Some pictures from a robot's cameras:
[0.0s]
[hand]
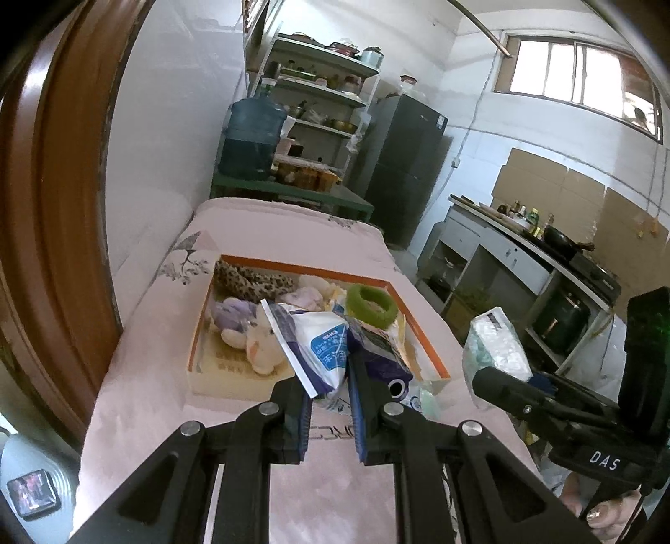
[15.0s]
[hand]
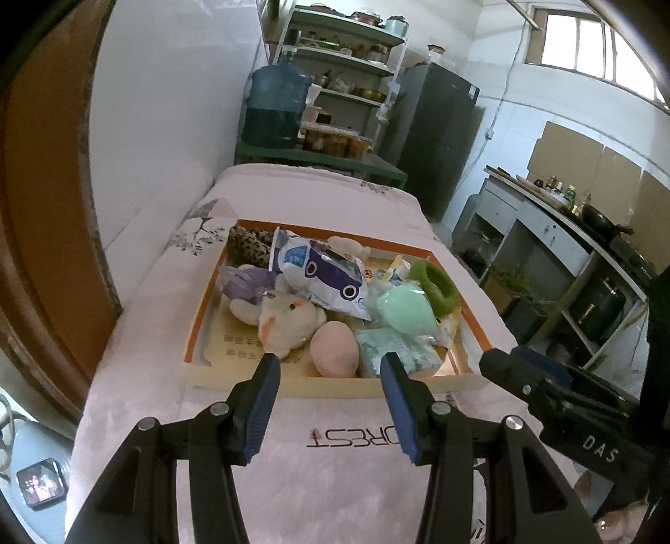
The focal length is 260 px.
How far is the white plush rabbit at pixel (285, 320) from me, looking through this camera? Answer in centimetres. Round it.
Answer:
21 centimetres
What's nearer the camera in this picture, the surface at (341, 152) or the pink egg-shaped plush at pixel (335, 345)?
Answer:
the pink egg-shaped plush at pixel (335, 345)
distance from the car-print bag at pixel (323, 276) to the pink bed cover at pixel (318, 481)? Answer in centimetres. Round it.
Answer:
17 centimetres
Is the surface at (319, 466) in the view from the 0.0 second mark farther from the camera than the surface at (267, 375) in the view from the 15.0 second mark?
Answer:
yes
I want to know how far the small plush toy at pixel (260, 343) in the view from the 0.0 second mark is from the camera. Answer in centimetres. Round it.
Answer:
25 centimetres
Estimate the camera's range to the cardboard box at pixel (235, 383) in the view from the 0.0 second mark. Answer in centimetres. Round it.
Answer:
21 centimetres
